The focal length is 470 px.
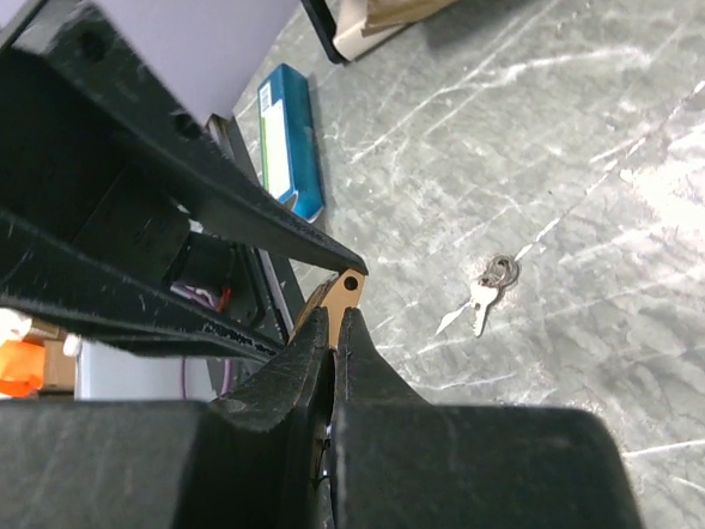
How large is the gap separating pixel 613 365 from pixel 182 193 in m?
0.224

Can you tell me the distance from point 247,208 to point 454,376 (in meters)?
0.205

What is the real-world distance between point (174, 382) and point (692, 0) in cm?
61.5

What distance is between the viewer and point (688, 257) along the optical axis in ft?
0.754

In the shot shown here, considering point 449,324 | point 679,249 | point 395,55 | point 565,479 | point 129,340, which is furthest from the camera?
point 395,55

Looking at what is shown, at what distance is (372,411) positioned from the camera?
0.111 feet

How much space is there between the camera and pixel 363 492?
0.099 feet

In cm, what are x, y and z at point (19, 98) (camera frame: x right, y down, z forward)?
(-8.8, -4.4, 12.3)

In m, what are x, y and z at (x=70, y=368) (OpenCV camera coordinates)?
(-1.292, 0.473, 2.146)

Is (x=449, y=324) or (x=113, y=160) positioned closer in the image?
(x=113, y=160)

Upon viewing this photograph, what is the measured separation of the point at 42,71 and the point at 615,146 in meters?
0.277

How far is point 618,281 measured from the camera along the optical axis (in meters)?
0.251

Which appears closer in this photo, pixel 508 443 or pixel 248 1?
pixel 508 443

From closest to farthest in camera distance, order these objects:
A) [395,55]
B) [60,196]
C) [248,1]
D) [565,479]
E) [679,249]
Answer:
1. [565,479]
2. [60,196]
3. [679,249]
4. [395,55]
5. [248,1]

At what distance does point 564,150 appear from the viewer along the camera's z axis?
0.292 m

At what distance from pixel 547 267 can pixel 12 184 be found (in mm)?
262

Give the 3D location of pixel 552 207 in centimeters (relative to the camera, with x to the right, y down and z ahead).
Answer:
(12.4, -3.5, 28.9)

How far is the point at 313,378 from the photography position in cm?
8.9

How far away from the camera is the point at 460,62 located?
1.237 ft

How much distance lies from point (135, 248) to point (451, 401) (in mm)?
218

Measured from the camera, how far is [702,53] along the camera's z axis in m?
0.248

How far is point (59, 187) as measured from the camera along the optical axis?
142 millimetres

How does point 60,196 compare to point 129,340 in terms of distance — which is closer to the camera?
point 60,196
